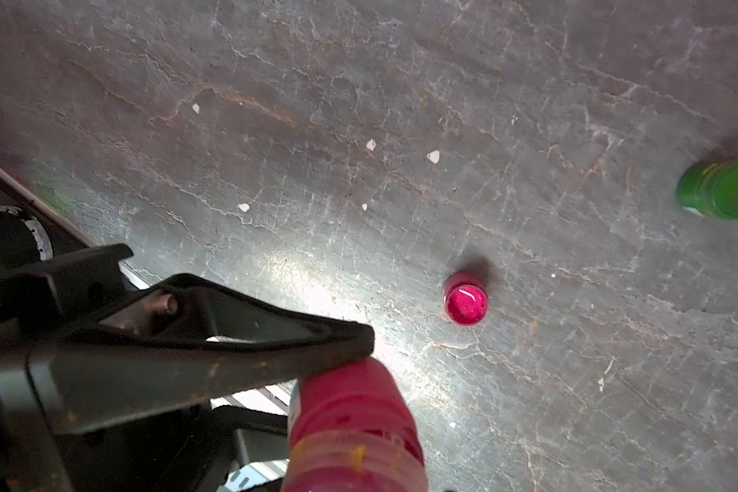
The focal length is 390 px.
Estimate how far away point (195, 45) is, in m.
0.302
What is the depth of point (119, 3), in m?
0.302
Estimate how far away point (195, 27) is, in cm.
29.8
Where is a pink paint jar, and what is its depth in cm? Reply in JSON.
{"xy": [351, 418], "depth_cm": 9.4}
